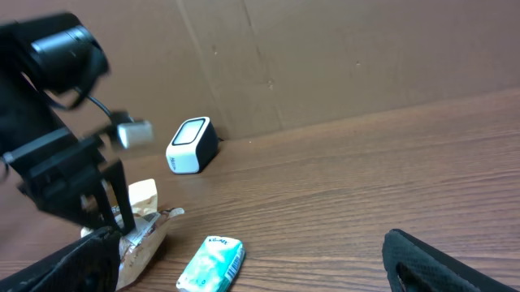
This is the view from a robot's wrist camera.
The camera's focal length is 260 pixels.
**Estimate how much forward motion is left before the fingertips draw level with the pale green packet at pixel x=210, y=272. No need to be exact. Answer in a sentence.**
The axial distance from the jaws to the pale green packet at pixel x=210, y=272 is 13 cm.

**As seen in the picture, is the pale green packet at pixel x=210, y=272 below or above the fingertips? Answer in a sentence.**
In the picture, the pale green packet at pixel x=210, y=272 is below the fingertips.

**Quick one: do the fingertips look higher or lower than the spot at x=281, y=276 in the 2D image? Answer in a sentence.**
In the 2D image, the fingertips appear higher than the spot at x=281, y=276.

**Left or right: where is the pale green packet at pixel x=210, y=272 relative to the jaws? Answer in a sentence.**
To bring the tool in line with the pale green packet at pixel x=210, y=272, nudge it left.

